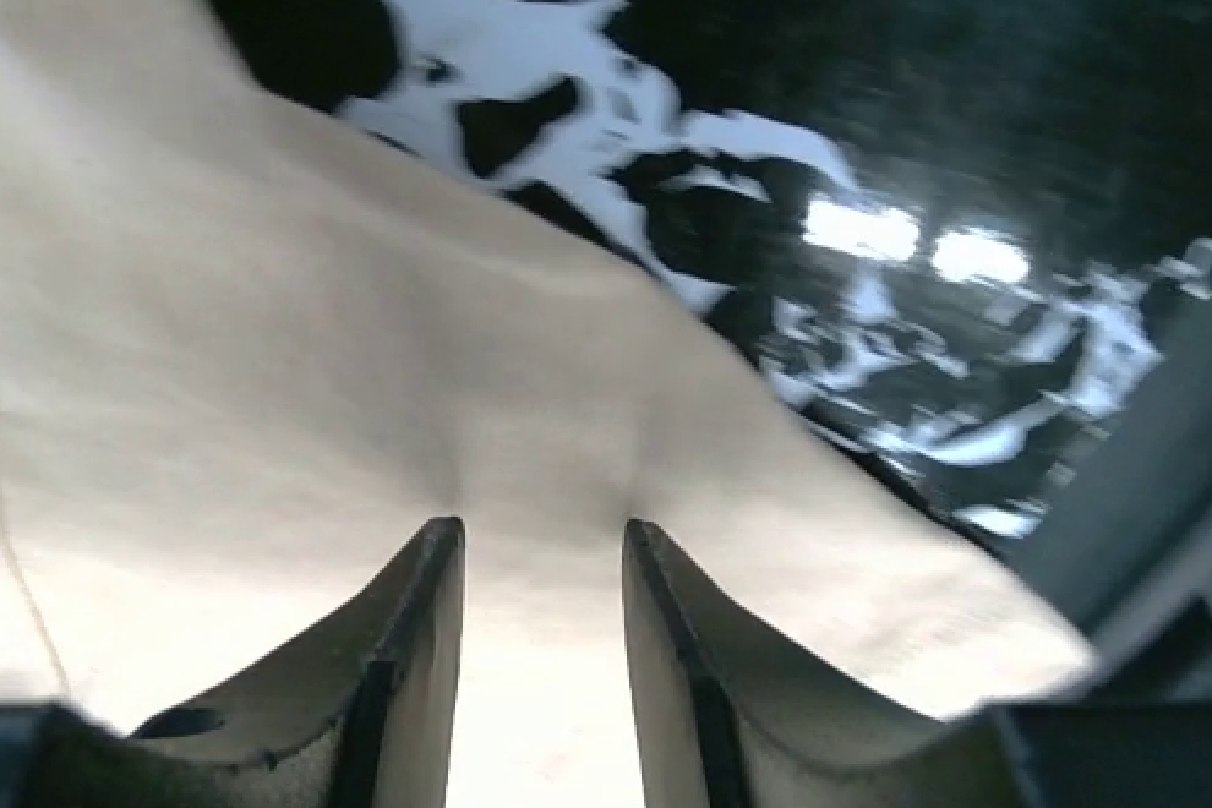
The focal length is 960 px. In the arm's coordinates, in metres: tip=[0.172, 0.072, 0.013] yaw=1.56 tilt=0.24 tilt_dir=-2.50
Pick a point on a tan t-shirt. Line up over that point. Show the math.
Tan t-shirt: at (133, 348)
Spot straight below the gripper: (550, 507)
Gap right in the picture ≈ -0.064 m
Gap up in the picture ≈ 0.026 m
Picture right, in the arm's axes = (cos(yaw), sin(yaw)) = (cos(1.56), sin(1.56)) = (0.011, 1.000)
Picture up, in the arm's axes = (-sin(yaw), cos(yaw)) = (-1.000, 0.011)
Move = gap right * picture right + gap up * picture up = -0.064 * (0.011, 1.000) + 0.026 * (-1.000, 0.011) = (-0.027, -0.064) m
New position = tip + move = (0.172, 0.072) + (-0.027, -0.064) = (0.145, 0.008) m
Distance to move = sqrt((-0.027)^2 + (-0.064)^2) = 0.069 m
Lined up to begin with (within 0.02 m)? 0.069 >= 0.02, so no
